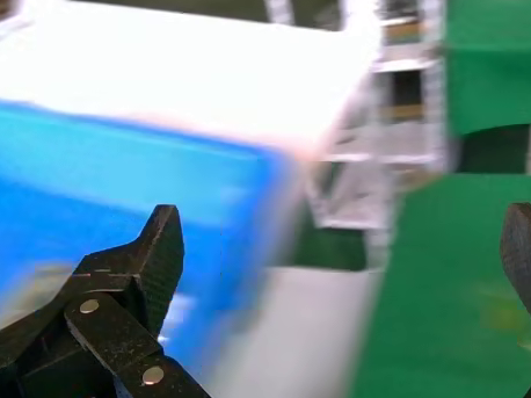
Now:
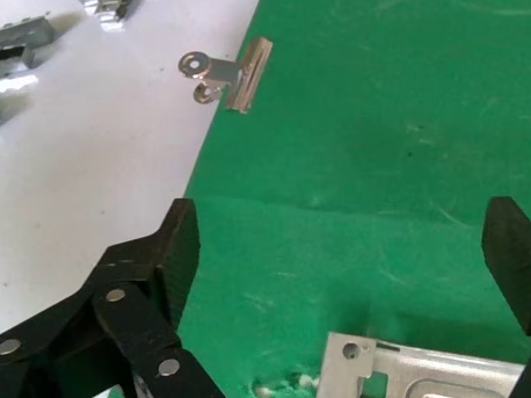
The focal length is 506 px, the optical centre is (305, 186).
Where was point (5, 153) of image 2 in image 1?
out of view
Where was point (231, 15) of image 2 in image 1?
[311, 373]
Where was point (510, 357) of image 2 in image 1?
out of view
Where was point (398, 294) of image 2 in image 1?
out of view
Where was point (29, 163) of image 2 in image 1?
out of view
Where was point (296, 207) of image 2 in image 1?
out of view
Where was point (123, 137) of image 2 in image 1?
out of view
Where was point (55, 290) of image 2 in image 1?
out of view
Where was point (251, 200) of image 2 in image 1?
out of view
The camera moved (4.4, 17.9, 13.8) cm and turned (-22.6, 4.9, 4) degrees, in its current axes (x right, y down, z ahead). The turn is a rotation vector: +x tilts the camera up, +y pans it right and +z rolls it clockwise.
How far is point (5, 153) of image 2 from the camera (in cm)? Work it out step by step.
In image 1: out of view, so can't triangulate
Depth ≈ 55.0 cm
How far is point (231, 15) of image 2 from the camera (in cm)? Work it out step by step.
In image 1: (311, 373)
Lens distortion: small
Corrected for the turn = (311, 373) rotated by (22.6, -4.9, -4) degrees = (274, 166)
Shift in y = 166 - 15 = 151 px
Pixels from centre = 166 - 186 = -20 px
Depth = (focal length * move down - pixels from centre * move ahead) / shift = (506 * 17.9 - (-20) * 13.8) / 151 = (9057.4 - (-276)) / 151 = 9333.4 / 151 = 61.8 cm
